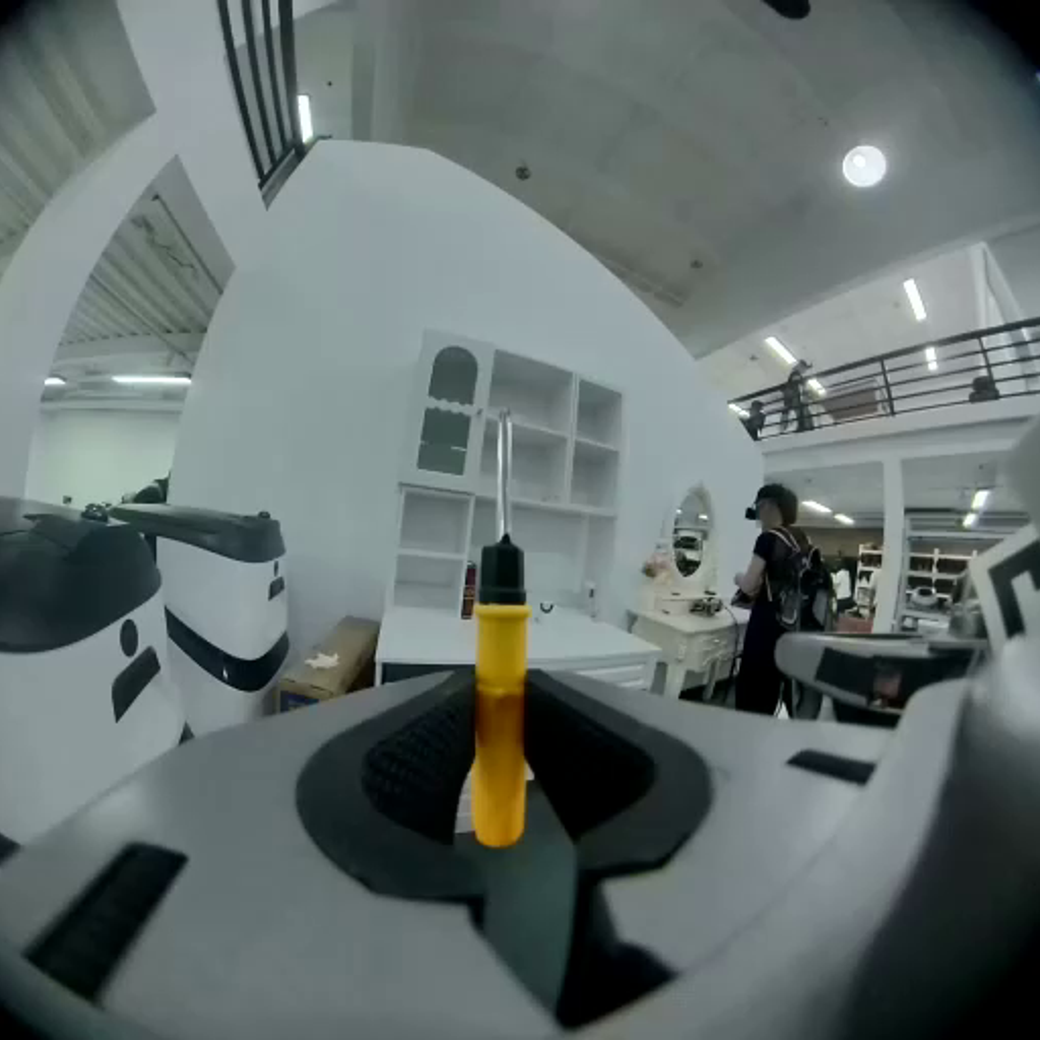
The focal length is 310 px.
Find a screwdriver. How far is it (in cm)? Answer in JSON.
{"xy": [502, 699], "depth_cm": 9.9}
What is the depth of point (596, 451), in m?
1.517
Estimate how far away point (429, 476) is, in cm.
116.8
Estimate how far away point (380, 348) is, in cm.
135.4
